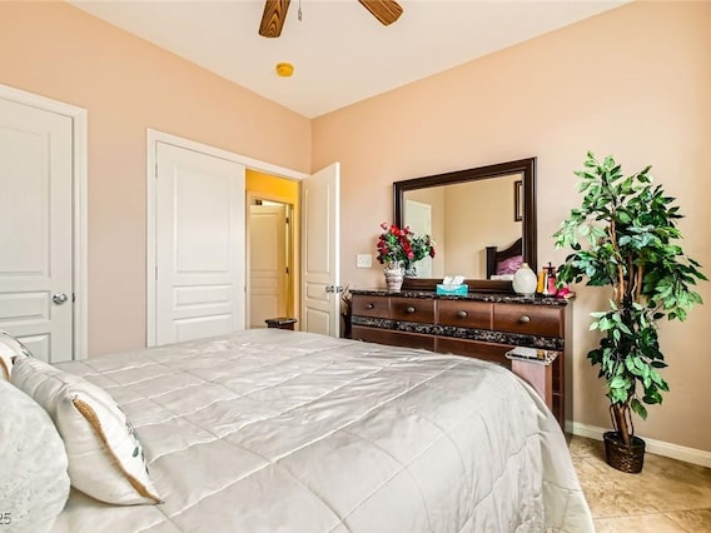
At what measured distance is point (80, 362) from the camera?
1.43m

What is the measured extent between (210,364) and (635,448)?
229cm

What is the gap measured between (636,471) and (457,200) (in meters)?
2.07

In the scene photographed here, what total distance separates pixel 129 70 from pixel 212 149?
78 cm

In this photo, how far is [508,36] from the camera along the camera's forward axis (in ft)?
9.03

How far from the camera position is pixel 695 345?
2.24 m

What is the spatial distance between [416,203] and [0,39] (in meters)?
3.00

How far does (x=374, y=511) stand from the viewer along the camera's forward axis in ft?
2.22

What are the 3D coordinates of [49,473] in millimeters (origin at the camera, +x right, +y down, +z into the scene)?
(-467, 316, 541)

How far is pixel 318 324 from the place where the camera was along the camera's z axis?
3626 mm

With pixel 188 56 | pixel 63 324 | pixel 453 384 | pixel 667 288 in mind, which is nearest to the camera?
pixel 453 384

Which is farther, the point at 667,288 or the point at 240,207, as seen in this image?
the point at 240,207

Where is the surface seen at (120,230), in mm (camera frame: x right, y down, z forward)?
(-1686, -255, 2570)

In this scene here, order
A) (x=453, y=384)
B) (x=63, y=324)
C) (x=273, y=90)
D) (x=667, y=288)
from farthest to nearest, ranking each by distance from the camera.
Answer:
(x=273, y=90), (x=63, y=324), (x=667, y=288), (x=453, y=384)

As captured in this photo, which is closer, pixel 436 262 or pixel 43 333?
pixel 43 333

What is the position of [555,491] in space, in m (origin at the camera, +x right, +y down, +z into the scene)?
(0.74, 0.84, 1.41)

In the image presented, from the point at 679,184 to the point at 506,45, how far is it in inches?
60.5

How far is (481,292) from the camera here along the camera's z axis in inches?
115

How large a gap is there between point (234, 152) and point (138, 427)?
9.55ft

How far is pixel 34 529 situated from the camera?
0.52 meters

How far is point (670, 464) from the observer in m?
2.21

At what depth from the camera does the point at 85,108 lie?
2.38 metres

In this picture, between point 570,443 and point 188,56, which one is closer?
point 570,443
